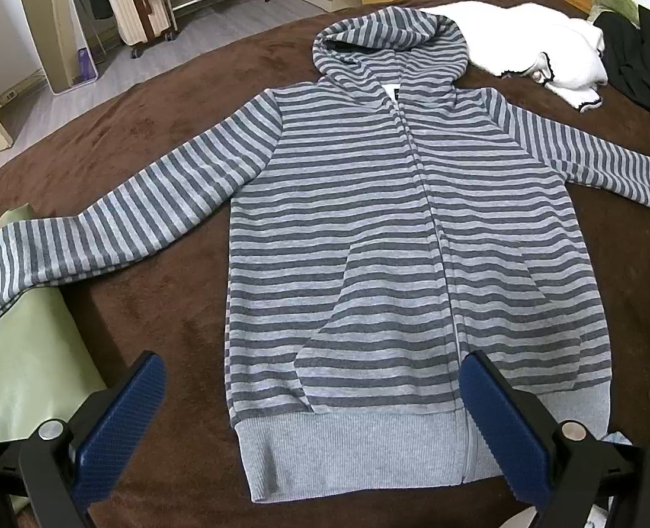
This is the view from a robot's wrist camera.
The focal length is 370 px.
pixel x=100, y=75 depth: 58 in
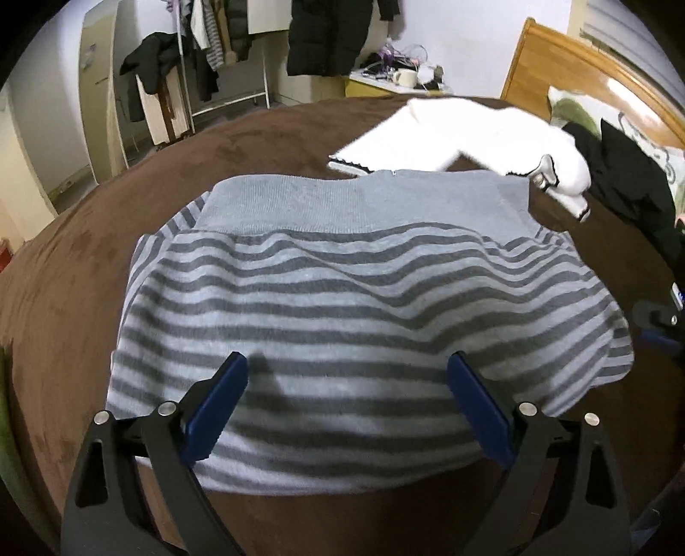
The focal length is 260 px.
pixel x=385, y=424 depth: 5 in
